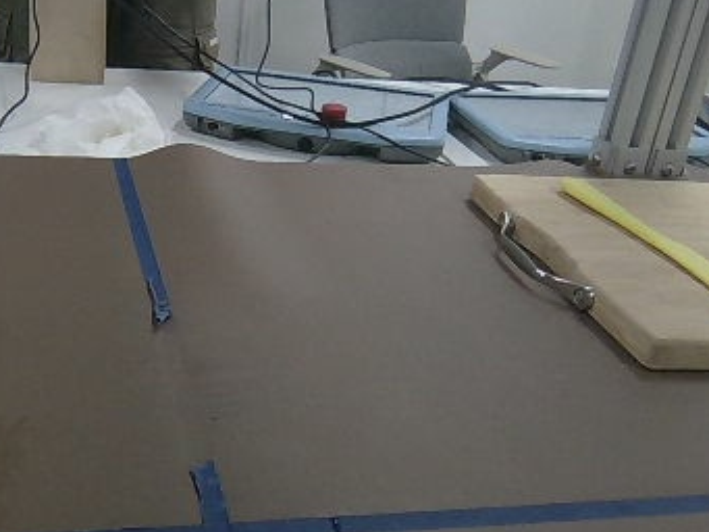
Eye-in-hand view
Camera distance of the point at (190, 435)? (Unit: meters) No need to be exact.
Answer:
I'd estimate 0.38 meters.
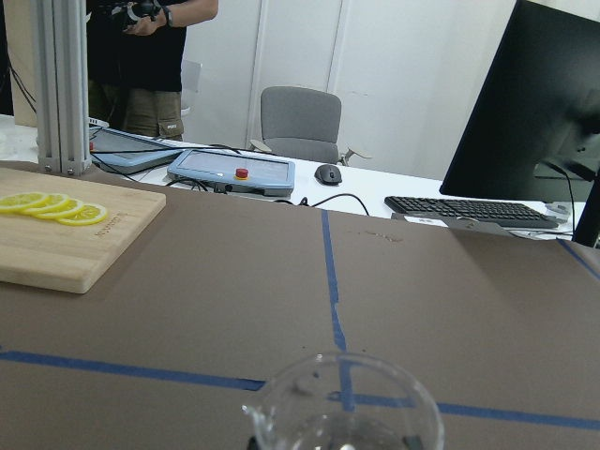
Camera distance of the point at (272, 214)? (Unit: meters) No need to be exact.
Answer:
I'd estimate 0.66 meters.
